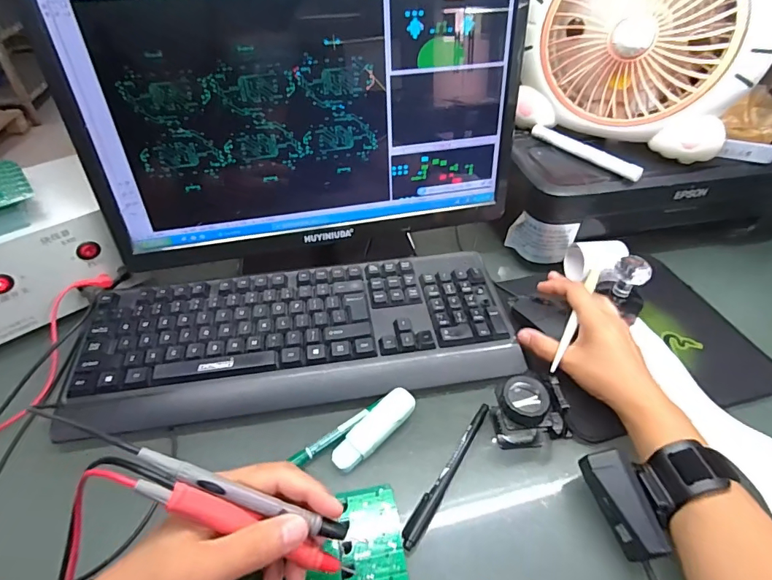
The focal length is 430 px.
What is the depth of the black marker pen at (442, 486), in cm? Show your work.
Edges: (488, 405), (403, 547)
True size across the line of sight ≈ 13.9 cm
Size in the image = sqrt((488 - 403)^2 + (547 - 405)^2) = 165 px
Distance from the camera = focal length * true size / size in the image = 430 * 13.9 / 165 = 36.2 cm
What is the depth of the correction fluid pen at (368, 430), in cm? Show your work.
Edges: (336, 467), (410, 393)
True size across the line of sight ≈ 9.3 cm
Size in the image = sqrt((410 - 336)^2 + (467 - 393)^2) = 105 px
Distance from the camera = focal length * true size / size in the image = 430 * 9.3 / 105 = 38.1 cm
